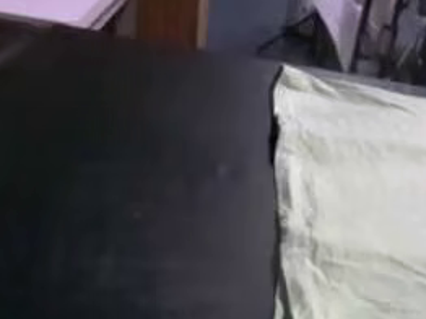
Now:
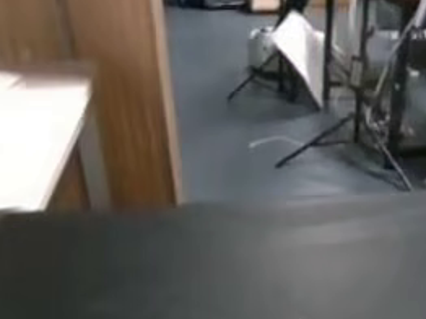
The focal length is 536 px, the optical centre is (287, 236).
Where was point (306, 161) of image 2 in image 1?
hidden
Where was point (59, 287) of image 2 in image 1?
[95, 70]
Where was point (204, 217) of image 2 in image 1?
[218, 59]
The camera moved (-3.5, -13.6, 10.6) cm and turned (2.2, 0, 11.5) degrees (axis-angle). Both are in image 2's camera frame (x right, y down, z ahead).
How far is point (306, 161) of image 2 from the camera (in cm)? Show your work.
In image 1: hidden, so can't triangulate
Depth by eye ≈ 249.1 cm
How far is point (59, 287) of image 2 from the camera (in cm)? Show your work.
In image 1: (95, 70)
Lens distortion: small
Corrected for the turn = (95, 70) rotated by (-2.2, 0, -11.5) degrees = (70, 133)
Parallax in y = 133 − 287 = -154 px
Pixels from centre = 133 − 236 = -103 px
Depth = (focal length × move down − pixels from centre × move ahead) / parallax = (536 × (-13.6) − (-103) × 10.6) / (-154) = (-7289.6 − (-1091.8)) / (-154) = -6197.8 / (-154) = 40.2 cm
